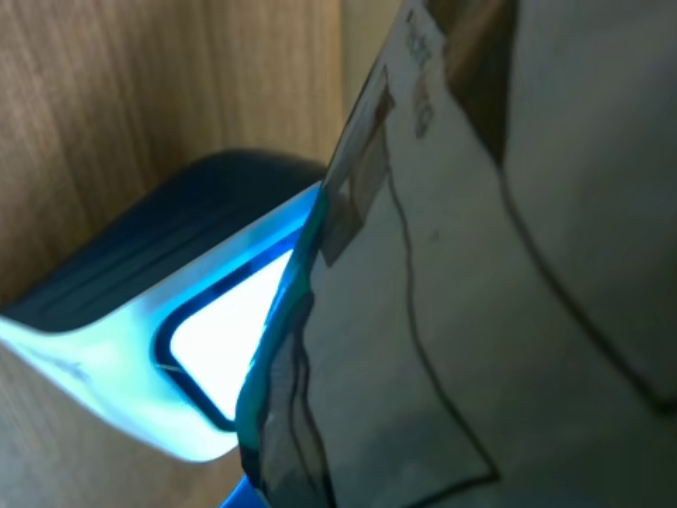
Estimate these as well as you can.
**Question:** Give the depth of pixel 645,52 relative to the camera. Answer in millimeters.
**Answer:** 47 mm.

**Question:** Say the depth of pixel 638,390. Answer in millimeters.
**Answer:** 47 mm.

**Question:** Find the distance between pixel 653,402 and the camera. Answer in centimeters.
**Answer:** 4.6 cm.

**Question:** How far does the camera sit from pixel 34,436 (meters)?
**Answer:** 0.176 m.

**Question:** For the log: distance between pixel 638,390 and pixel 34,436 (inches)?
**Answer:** 8.2 in.

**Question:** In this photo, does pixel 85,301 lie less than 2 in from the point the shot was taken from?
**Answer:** No.

